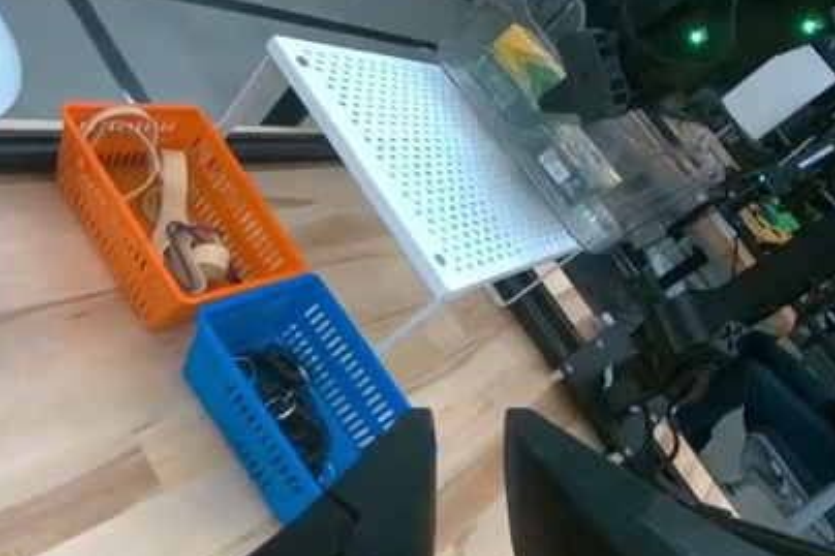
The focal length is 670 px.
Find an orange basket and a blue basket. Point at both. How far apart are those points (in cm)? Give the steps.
Orange basket: pixel (226, 201), depth ~ 49.5 cm
Blue basket: pixel (290, 313), depth ~ 48.2 cm
Difference across the image ~ 9.7 cm
Depth difference = 49.5 - 48.2 = 1.3 cm
Total distance = sqrt(difference across the image**2 + depth difference**2) = sqrt(9.7**2 + 1.3**2) = 9.8 cm
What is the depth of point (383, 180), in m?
0.45
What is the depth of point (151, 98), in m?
1.95
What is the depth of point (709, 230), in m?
1.80
